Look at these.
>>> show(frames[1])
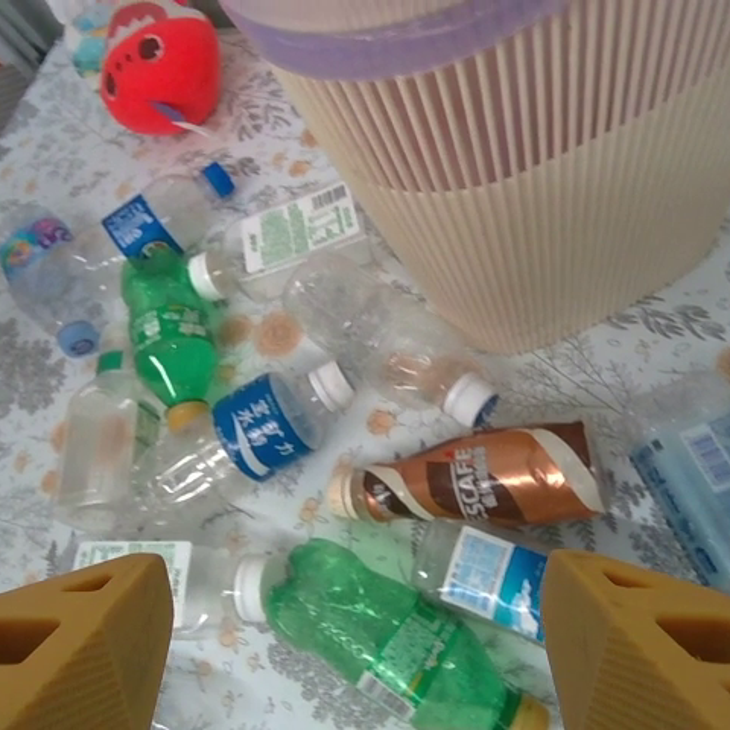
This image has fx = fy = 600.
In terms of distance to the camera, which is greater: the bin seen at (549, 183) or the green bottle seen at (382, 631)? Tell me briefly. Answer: It would be the green bottle.
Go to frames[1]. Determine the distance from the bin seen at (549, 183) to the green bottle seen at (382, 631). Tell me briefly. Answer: It's about 233 mm.
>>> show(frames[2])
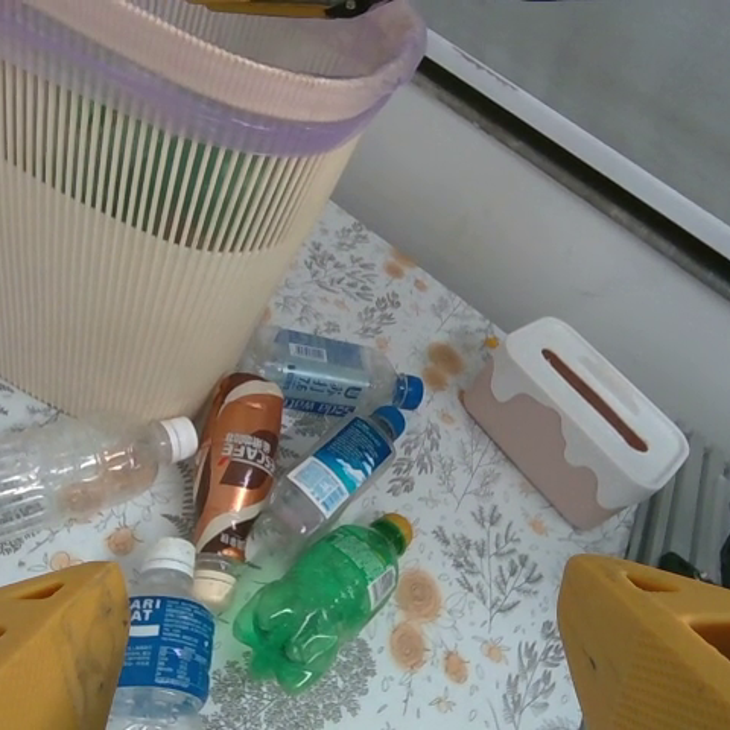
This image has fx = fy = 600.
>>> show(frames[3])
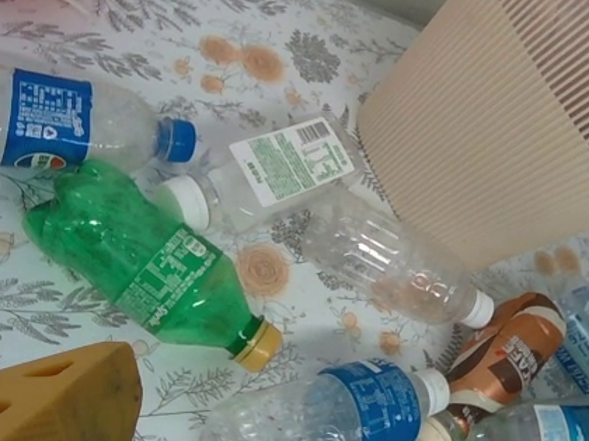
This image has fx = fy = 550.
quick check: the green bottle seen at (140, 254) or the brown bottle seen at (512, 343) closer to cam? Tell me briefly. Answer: The green bottle is nearer.
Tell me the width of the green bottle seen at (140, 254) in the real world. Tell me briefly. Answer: I'd estimate 58 mm.
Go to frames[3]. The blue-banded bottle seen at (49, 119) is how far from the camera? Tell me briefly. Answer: 313 mm or so.
